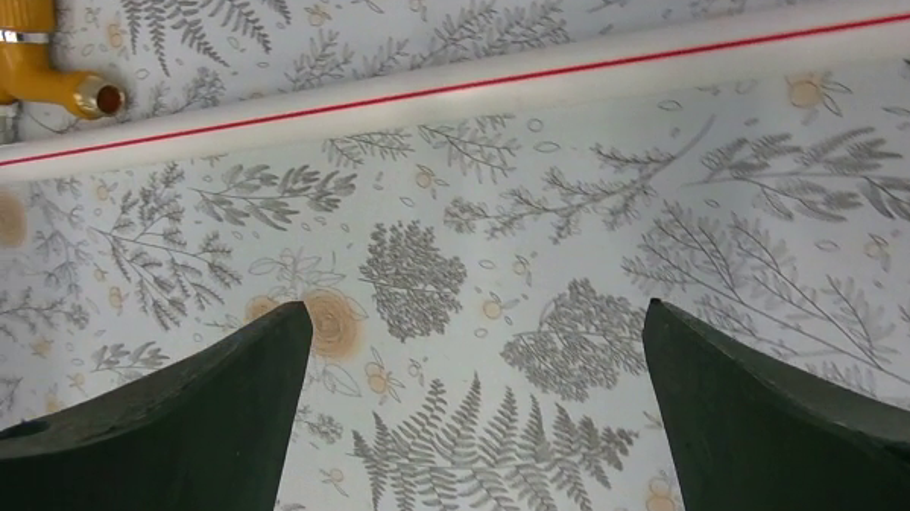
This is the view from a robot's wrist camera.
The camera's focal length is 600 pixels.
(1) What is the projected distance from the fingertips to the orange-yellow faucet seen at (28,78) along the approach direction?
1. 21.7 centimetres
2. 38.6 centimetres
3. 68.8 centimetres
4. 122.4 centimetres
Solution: 1
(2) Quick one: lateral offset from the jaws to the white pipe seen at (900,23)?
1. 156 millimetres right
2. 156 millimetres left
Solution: 1
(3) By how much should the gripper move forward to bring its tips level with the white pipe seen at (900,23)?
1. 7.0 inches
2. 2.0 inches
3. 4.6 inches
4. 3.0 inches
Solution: 3
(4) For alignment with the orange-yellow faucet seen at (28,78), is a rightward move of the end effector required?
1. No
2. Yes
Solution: 1
